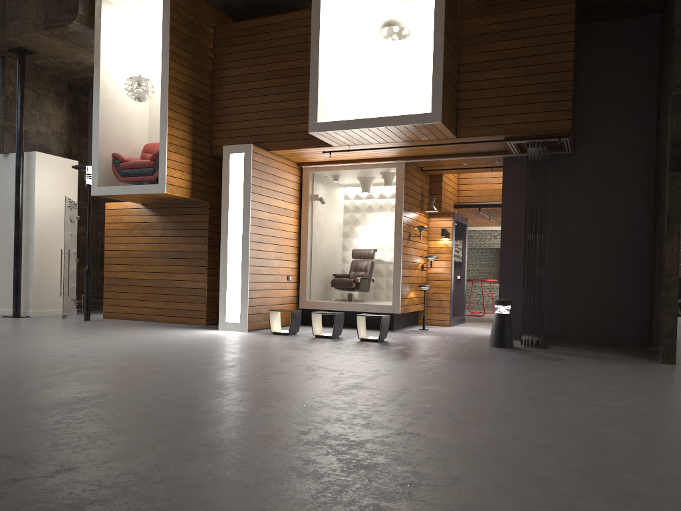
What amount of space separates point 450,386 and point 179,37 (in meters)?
7.57

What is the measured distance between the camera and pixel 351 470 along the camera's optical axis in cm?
292

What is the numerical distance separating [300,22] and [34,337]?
21.1 ft

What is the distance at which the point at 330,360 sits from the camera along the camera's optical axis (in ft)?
22.0

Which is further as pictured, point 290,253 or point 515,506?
point 290,253

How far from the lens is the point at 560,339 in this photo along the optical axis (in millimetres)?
9512

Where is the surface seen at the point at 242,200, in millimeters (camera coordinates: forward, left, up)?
(9707, 1616, 1389)

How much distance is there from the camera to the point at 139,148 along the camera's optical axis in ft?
35.9

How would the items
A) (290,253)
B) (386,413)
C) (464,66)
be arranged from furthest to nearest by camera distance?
(290,253) → (464,66) → (386,413)

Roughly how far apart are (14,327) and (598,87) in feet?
32.9

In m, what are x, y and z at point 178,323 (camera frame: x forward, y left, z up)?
(10.83, 2.98, -0.71)

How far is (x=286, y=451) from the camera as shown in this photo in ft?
10.5

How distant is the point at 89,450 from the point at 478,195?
440 inches

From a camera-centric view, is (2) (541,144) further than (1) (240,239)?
No

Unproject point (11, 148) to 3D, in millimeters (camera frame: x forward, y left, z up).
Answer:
(11721, 6544, 2710)

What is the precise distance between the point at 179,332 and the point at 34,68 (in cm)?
700

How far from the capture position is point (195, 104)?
10.1 m

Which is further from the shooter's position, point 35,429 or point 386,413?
point 386,413

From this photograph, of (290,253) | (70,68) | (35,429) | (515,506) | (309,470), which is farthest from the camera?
(70,68)

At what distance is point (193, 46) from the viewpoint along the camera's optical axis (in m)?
10.0

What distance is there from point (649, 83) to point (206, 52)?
23.9 ft

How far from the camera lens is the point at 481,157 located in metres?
9.79

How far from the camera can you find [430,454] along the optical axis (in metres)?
3.22
